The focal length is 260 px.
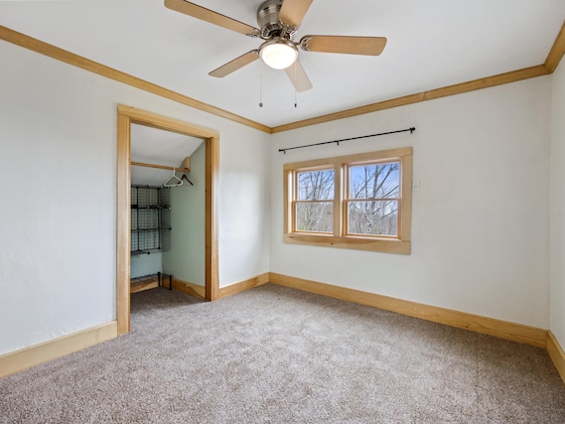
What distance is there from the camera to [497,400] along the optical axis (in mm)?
1632

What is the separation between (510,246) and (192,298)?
365 centimetres

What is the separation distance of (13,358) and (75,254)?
805 mm

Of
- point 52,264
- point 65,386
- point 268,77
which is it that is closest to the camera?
point 65,386

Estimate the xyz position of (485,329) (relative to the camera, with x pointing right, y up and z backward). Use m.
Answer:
(1.96, -1.14, -2.50)

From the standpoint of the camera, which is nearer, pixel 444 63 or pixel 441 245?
pixel 444 63

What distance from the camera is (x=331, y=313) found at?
300 centimetres

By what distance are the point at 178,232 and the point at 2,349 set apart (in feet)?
7.29

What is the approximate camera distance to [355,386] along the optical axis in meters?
1.75

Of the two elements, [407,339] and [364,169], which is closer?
[407,339]

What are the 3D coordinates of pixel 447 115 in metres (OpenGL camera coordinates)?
(1.74, 1.02, -2.72)

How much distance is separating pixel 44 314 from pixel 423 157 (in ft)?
12.5

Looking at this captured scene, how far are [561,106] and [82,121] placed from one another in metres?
3.92

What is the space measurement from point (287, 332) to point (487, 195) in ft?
7.77

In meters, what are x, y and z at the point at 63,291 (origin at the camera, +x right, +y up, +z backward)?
(-1.83, -0.66, -2.13)

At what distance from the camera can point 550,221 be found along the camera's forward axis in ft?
7.30

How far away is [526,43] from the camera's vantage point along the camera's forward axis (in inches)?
77.1

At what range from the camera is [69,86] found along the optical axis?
2.15 metres

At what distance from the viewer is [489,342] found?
2342 mm

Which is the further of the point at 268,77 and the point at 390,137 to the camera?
the point at 390,137

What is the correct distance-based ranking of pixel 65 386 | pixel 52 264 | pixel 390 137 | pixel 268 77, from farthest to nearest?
pixel 390 137 → pixel 268 77 → pixel 52 264 → pixel 65 386

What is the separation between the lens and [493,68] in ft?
7.58

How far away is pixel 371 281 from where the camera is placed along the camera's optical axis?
3.22 m
